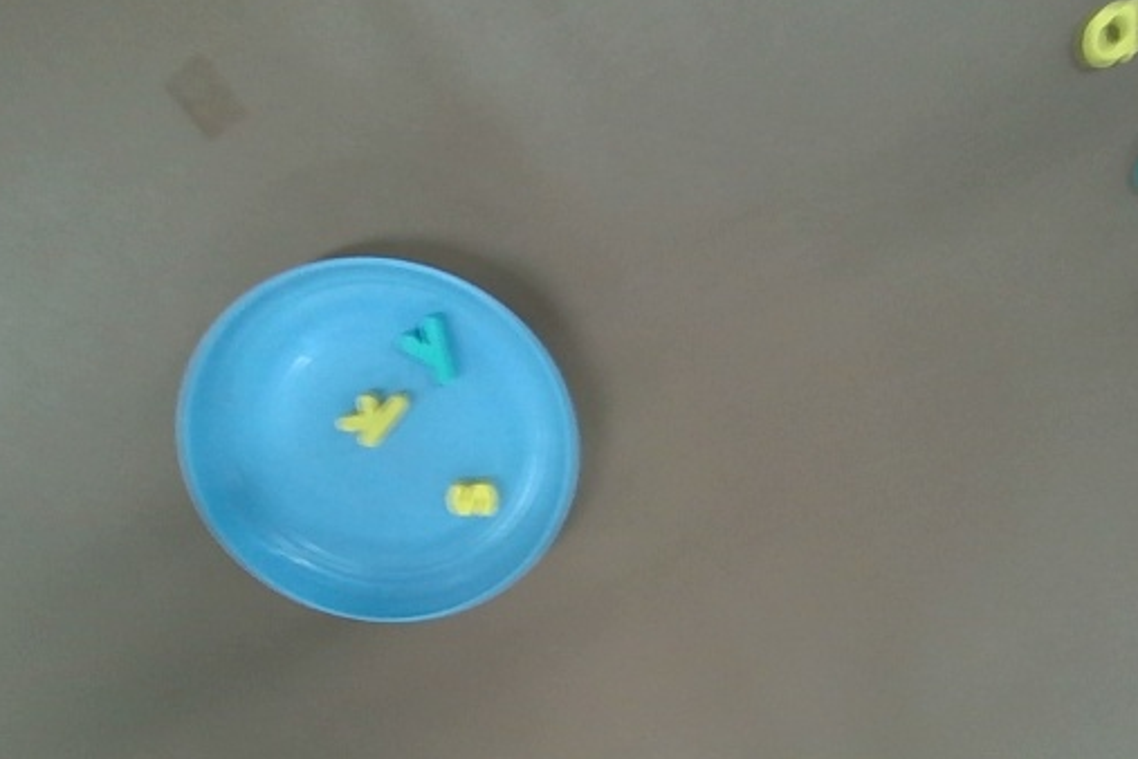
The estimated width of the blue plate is 19.9 centimeters.
